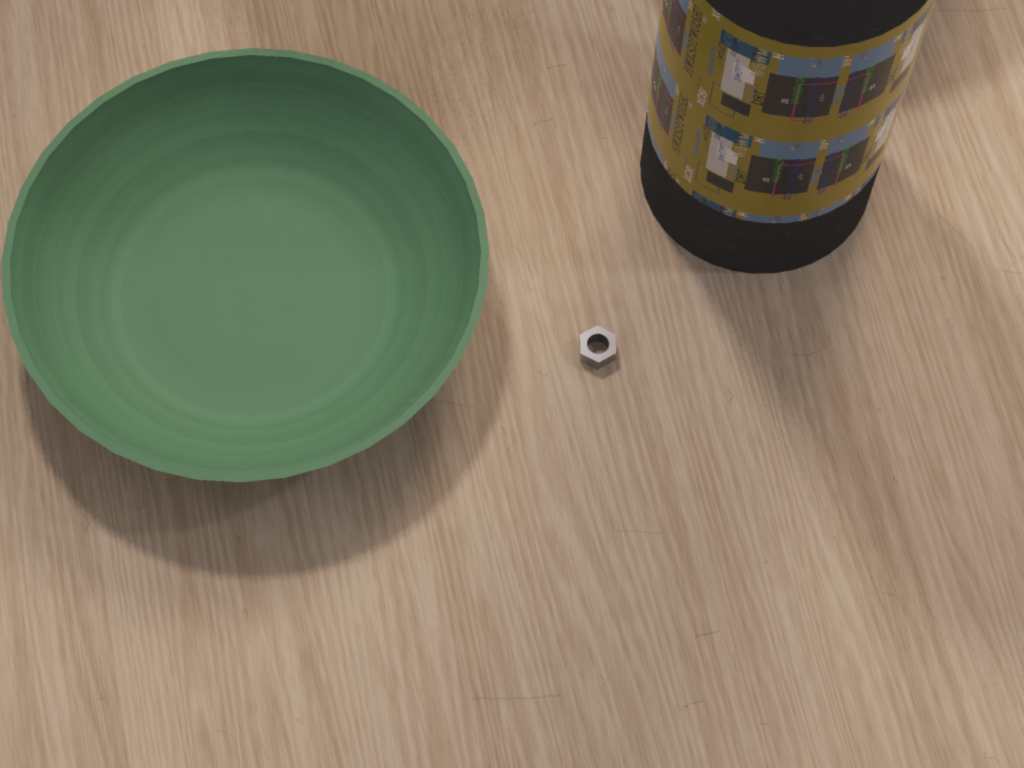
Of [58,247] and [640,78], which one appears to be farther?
[640,78]

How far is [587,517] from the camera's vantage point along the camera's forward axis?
78.6 cm

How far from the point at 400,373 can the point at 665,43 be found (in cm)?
15.1

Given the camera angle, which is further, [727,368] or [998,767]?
[727,368]

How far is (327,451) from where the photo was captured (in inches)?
30.16

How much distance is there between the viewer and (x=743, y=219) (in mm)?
790

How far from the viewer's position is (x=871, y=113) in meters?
0.736

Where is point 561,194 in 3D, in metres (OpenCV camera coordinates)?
(0.019, -0.071, 0.839)

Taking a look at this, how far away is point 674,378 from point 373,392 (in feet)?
0.361

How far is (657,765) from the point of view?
0.750 m

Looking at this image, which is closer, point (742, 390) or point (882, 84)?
point (882, 84)

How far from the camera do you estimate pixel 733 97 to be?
72.3 centimetres

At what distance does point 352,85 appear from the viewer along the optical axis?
2.690 ft

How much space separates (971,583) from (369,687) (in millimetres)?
213

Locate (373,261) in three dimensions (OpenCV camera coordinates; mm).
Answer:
(-51, -45, 822)

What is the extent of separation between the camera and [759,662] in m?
0.766

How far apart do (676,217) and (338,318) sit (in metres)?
0.129
